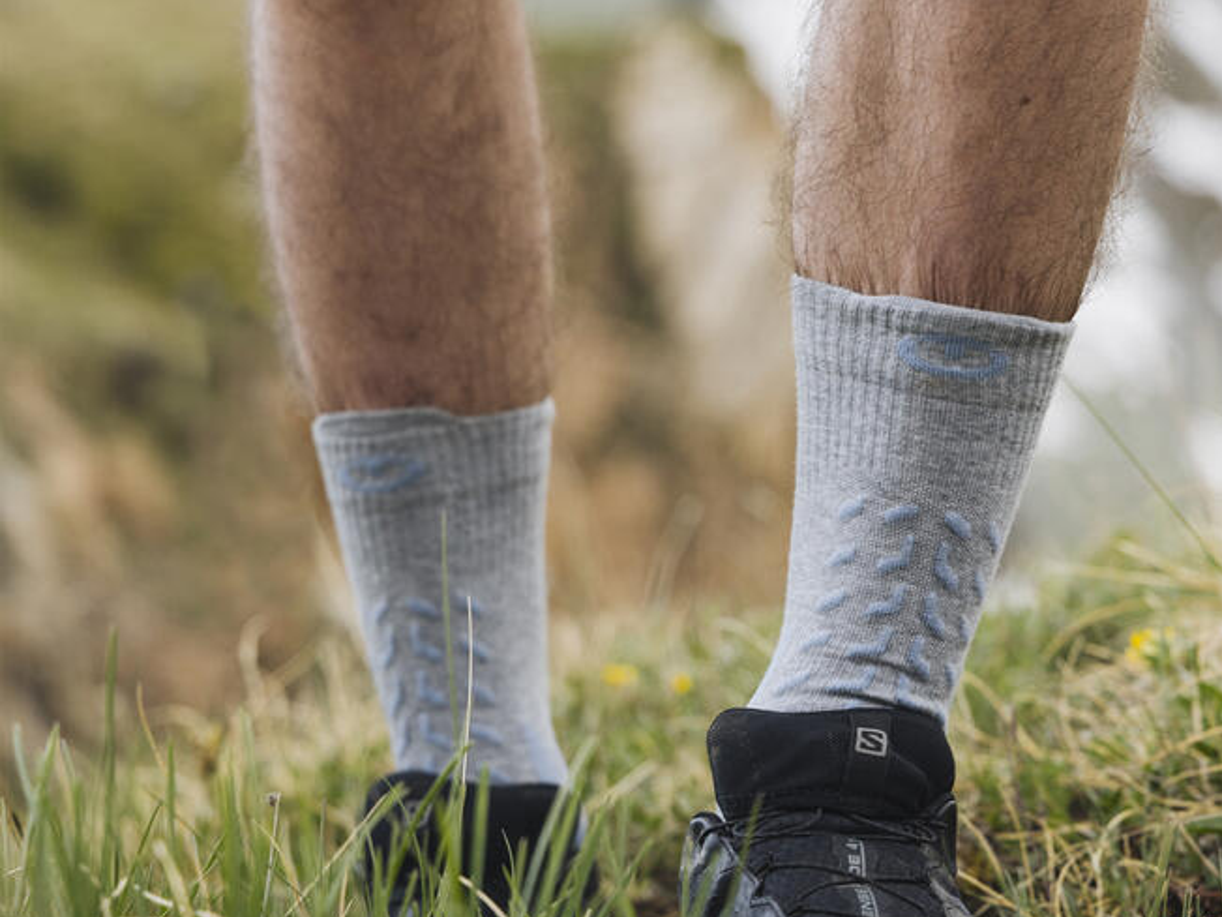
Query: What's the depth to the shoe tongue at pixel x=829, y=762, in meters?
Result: Estimated at 0.776 m.
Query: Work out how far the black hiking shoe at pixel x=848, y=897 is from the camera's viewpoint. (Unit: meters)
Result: Looks like 0.748 m.
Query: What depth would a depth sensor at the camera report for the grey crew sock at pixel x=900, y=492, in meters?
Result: About 0.791 m from the camera.
